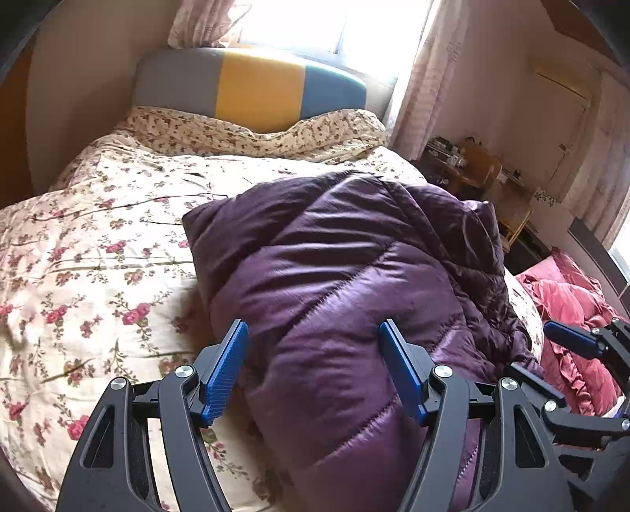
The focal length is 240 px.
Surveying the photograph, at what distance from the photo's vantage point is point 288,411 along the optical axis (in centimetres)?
10.2

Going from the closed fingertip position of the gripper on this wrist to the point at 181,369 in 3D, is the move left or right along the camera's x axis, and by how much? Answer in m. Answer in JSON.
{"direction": "left", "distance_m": 0.048}

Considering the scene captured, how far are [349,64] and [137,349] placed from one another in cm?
164.6

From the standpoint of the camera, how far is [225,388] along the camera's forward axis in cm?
8.1

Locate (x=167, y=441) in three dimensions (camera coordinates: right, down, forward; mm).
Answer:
(-38, 47, 42)

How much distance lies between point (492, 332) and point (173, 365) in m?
0.251

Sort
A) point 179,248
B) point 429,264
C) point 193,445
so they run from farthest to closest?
point 179,248 > point 429,264 > point 193,445

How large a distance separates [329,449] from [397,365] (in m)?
0.050

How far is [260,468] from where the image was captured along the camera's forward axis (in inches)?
5.02

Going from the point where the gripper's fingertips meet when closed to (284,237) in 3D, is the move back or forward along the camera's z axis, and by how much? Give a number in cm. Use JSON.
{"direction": "forward", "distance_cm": 2.7}

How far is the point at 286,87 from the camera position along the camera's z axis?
0.857m

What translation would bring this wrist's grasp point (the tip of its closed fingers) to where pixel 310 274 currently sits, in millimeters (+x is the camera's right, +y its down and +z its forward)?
(-2, -28, 10)

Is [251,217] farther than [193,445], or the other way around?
[251,217]

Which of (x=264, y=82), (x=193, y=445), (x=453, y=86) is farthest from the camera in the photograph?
(x=453, y=86)

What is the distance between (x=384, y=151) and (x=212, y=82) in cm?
84.0

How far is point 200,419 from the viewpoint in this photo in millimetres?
59

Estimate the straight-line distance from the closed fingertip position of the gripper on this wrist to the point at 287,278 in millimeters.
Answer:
32

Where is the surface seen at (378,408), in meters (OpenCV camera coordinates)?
(0.030, 0.066, 0.094)

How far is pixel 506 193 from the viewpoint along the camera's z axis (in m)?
1.489

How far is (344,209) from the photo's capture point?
0.164 meters

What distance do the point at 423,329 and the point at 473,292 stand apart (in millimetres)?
65

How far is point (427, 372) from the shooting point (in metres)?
0.076

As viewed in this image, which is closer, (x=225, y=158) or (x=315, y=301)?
(x=315, y=301)

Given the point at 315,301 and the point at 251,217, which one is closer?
the point at 315,301

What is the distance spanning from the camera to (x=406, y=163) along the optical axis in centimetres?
95.5

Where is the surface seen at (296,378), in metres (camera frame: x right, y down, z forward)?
(-0.009, 0.055, 0.107)

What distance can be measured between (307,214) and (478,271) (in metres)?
0.138
